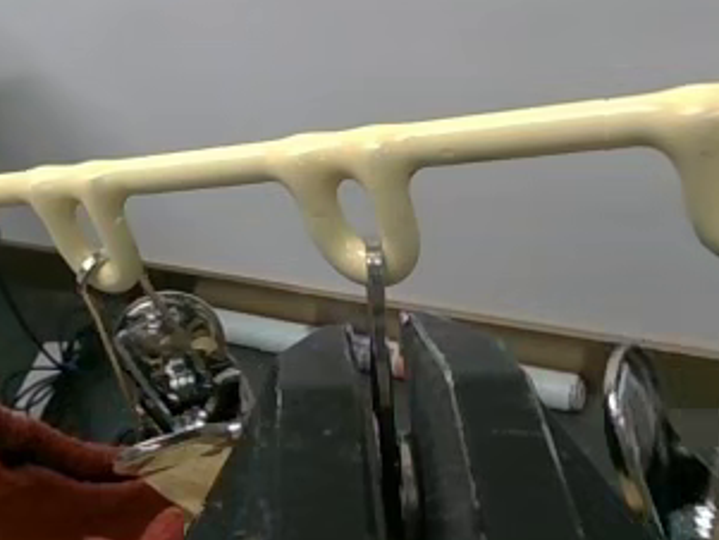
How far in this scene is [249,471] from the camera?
0.235ft

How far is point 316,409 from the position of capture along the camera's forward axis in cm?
7.7

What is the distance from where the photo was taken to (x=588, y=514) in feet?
0.23

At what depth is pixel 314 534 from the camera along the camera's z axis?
0.07m

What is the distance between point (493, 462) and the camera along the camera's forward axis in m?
0.07

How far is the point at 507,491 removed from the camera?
0.07 meters

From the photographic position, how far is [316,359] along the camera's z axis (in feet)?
0.28

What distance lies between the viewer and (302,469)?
7.0 cm
